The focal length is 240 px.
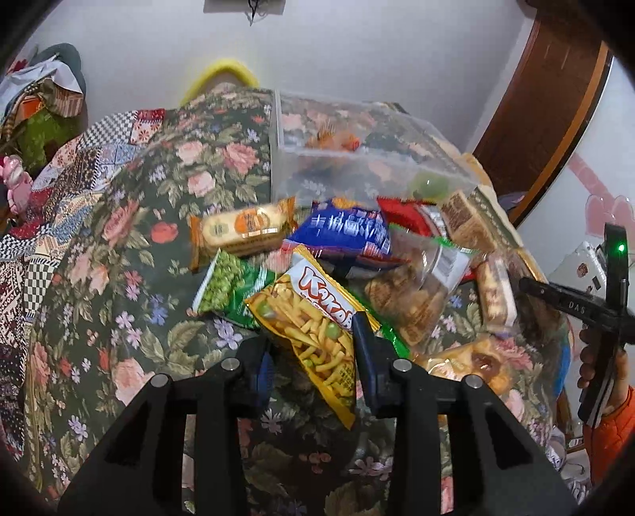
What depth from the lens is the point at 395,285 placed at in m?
0.17

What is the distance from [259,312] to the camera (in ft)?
0.30

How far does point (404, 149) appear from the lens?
376 millimetres

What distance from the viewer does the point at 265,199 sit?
0.822ft

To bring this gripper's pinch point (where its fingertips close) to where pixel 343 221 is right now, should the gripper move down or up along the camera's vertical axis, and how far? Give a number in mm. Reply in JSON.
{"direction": "up", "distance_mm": 60}

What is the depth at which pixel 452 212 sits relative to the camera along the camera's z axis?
0.24 m

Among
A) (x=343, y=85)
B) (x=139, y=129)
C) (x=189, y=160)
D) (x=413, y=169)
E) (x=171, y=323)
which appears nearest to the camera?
(x=171, y=323)

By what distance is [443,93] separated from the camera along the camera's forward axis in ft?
4.46

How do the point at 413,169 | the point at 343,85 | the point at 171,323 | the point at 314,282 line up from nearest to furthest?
the point at 314,282 → the point at 171,323 → the point at 413,169 → the point at 343,85

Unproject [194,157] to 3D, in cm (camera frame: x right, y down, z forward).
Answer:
(-15.4, -12.3, 25.8)

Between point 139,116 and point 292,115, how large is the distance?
644mm

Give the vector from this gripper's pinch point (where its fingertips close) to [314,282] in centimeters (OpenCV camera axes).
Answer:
(-0.1, -2.3, -2.1)

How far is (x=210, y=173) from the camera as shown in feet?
0.82

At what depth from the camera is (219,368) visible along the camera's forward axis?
0.07m

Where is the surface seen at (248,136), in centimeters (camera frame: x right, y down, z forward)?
(-9.8, -16.8, 30.4)

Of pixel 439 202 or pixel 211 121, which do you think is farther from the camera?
pixel 211 121

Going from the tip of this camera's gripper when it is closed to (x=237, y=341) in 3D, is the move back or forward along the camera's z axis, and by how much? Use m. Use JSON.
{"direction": "forward", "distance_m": 0.027}

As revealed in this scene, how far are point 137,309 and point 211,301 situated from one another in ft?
0.23

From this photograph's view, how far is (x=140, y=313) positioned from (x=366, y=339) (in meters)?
0.17

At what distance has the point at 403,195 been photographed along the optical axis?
25.4cm

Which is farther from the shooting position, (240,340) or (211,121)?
(211,121)

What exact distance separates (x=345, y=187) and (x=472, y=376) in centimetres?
20.3

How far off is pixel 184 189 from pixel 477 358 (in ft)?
1.02

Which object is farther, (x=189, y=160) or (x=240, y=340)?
(x=189, y=160)

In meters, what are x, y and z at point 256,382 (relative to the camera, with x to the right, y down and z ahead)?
(-0.020, 0.040, 0.070)

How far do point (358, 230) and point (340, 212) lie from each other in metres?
0.02

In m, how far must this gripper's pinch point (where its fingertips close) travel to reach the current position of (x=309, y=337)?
0.04
